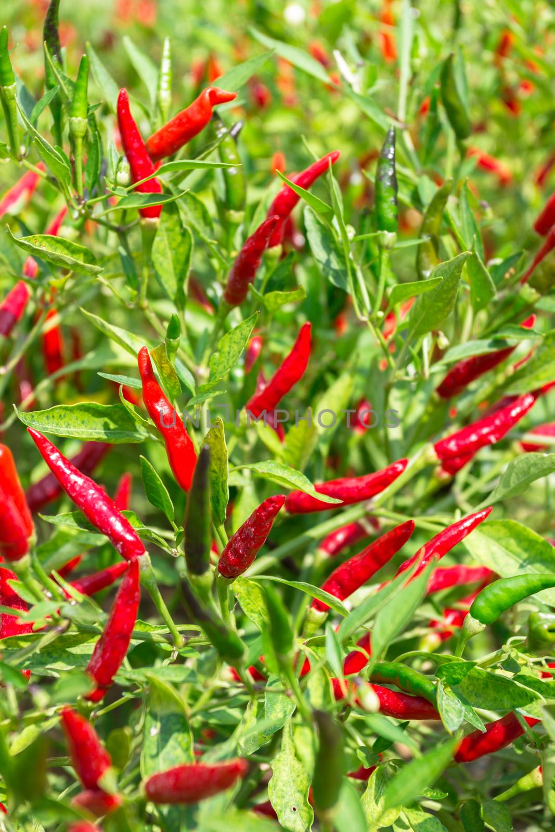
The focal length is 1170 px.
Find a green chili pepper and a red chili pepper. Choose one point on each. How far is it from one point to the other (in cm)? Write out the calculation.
Green chili pepper: at (199, 525), depth ~ 35.5 cm
Red chili pepper: at (167, 424), depth ~ 40.4 cm
Difference across the image ~ 3.4 cm
Depth difference = 40.4 - 35.5 = 4.9 cm
Straight-line distance = sqrt(difference across the image**2 + depth difference**2) = sqrt(3.4**2 + 4.9**2) = 6.0 cm
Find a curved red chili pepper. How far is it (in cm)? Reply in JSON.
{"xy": [116, 633], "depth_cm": 37.1}
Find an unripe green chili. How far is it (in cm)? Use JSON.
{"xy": [79, 120], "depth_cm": 43.2}
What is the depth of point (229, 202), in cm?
50.1
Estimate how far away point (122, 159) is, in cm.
43.9
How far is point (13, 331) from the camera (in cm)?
56.6
